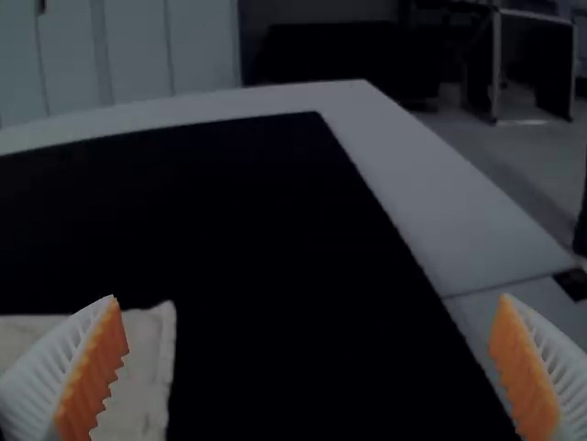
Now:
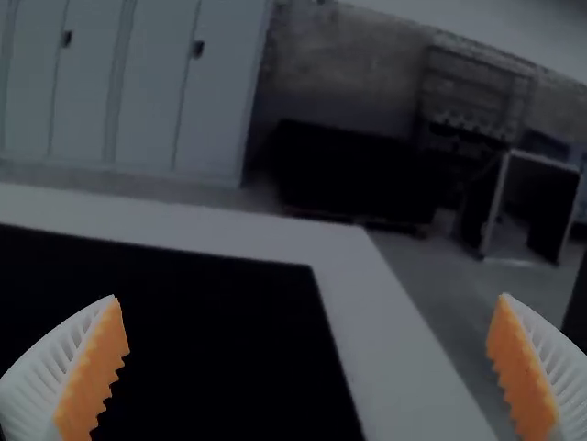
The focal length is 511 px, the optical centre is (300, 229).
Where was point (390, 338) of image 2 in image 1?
[413, 156]
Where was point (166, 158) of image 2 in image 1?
[164, 86]
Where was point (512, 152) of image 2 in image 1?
[501, 11]
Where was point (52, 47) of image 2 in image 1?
[30, 17]
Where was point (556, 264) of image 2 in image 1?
[569, 119]
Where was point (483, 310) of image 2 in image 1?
[507, 168]
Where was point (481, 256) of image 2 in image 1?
[493, 120]
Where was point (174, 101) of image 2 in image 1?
[160, 31]
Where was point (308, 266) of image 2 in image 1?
[316, 112]
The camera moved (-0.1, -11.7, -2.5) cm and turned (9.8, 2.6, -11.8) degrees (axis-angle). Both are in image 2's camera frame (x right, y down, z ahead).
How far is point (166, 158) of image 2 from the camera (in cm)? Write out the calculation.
Same point in image 1: (164, 86)
Lens distortion: too large to triangulate
Depth by eye: about 345.4 cm
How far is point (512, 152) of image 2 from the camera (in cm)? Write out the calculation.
Same point in image 1: (501, 11)
Lens distortion: too large to triangulate
Depth by eye: about 310.3 cm
